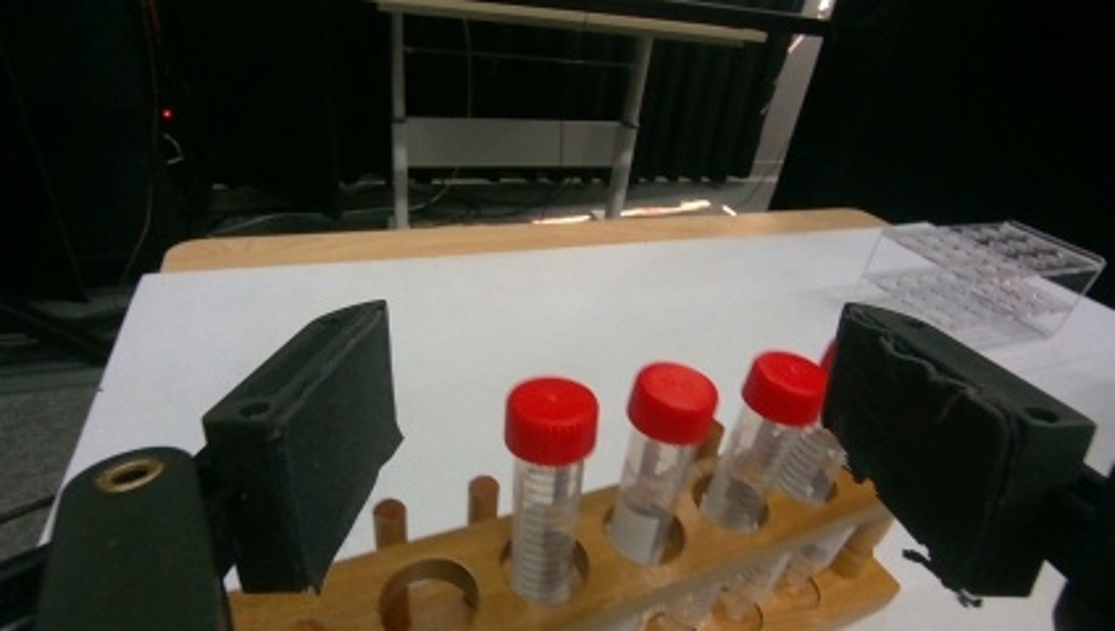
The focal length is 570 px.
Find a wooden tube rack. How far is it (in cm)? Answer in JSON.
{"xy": [427, 584], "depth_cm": 14.7}
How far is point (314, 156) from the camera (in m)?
1.61
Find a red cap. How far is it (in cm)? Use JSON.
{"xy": [671, 403], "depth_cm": 13.3}
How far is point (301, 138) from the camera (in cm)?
160.3
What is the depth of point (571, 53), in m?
2.11
